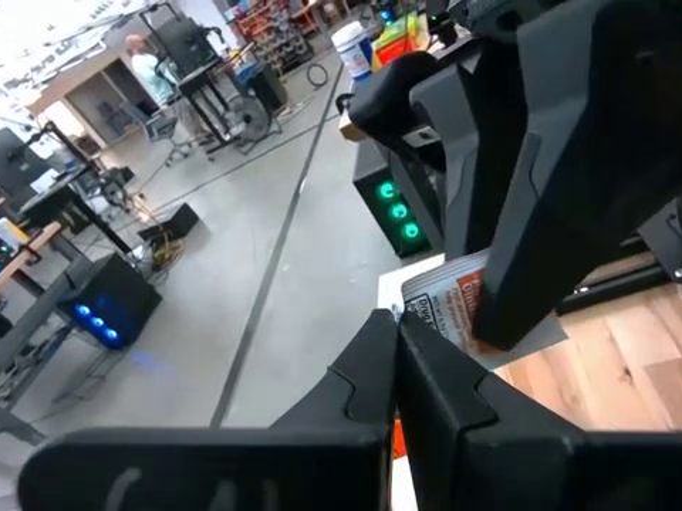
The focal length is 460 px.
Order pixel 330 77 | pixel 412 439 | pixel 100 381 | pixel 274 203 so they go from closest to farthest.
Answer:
pixel 412 439 < pixel 100 381 < pixel 274 203 < pixel 330 77

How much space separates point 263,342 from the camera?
2.333 metres

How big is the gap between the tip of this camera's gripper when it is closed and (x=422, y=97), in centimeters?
7.9

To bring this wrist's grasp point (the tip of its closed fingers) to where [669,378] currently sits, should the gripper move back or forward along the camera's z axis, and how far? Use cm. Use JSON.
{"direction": "forward", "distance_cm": 27.4}

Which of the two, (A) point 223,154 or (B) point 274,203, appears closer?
(B) point 274,203

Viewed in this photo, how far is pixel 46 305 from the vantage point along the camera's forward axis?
3.046 meters

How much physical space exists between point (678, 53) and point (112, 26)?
6006mm

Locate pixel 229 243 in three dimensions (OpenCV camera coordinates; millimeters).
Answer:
(-851, -92, 3569)

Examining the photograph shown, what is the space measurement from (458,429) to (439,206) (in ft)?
6.091

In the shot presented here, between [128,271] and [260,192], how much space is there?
130.6 cm

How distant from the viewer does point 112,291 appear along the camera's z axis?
3.138m

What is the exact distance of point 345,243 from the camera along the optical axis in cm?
264.5

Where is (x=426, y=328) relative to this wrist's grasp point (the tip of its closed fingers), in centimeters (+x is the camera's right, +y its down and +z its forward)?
(0.3, -0.5, -1.5)

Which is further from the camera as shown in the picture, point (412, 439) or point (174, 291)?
point (174, 291)

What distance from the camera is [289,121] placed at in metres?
5.204

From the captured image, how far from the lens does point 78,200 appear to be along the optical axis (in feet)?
12.094

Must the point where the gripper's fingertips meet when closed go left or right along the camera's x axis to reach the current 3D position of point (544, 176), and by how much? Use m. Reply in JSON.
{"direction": "right", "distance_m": 0.029}

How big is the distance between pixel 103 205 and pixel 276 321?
130.11 inches

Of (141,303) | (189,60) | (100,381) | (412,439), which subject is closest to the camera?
(412,439)

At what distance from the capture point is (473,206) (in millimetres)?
122

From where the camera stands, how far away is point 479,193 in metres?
0.124

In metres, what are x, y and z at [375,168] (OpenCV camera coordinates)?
(0.146, -0.362, 1.914)

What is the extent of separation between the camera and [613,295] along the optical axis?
1.532 ft

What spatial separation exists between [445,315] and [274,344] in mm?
2229

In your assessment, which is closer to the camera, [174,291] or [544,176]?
[544,176]

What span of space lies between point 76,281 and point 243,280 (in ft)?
3.720

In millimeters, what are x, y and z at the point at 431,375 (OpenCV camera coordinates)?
(15, 20, 74)
